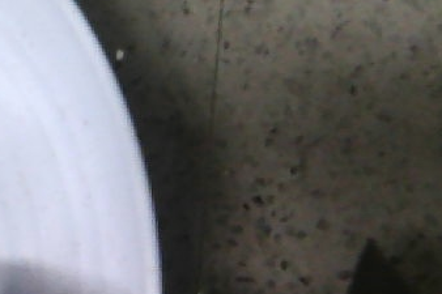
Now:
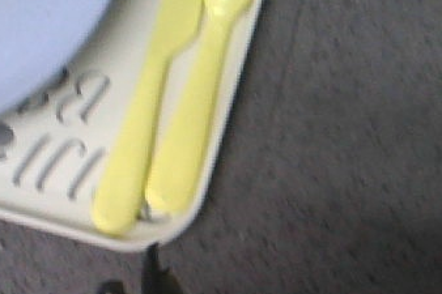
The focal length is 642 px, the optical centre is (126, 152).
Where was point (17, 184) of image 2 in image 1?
out of view
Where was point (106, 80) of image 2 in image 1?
out of view
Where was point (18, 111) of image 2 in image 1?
out of view
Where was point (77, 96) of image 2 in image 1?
out of view
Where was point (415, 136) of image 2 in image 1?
out of view
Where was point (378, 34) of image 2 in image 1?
out of view
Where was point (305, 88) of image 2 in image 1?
out of view
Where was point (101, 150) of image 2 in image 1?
out of view
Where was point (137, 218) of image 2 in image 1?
out of view
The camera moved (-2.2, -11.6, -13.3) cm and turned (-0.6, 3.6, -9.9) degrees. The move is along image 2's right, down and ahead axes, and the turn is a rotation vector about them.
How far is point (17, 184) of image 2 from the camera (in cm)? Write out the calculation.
Match in image 1: out of view, so can't triangulate
Depth by eye ≈ 30.7 cm
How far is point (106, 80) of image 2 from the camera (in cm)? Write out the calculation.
Match in image 1: out of view, so can't triangulate
Depth by eye ≈ 31.7 cm
